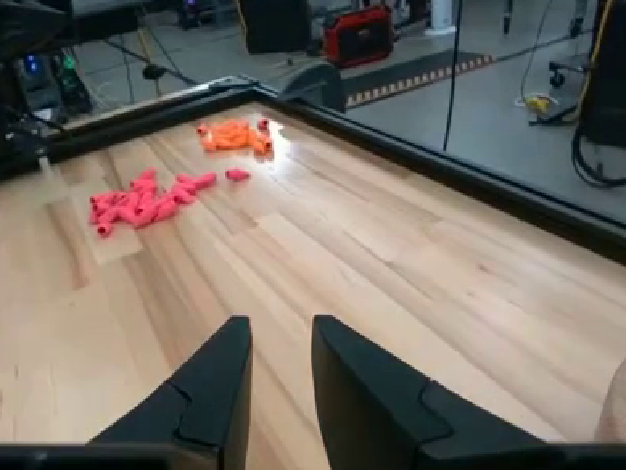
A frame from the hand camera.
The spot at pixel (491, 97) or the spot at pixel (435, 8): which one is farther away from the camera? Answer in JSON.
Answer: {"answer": "spot at pixel (435, 8)"}
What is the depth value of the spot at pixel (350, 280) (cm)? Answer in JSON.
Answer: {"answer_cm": 36.5}
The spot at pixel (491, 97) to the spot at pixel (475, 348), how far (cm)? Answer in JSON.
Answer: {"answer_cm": 309.1}
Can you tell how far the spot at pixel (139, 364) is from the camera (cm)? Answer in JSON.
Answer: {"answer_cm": 30.9}
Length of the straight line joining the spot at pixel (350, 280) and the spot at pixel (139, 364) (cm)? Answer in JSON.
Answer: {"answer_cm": 15.0}
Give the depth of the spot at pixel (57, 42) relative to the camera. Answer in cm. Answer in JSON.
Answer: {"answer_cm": 51.7}
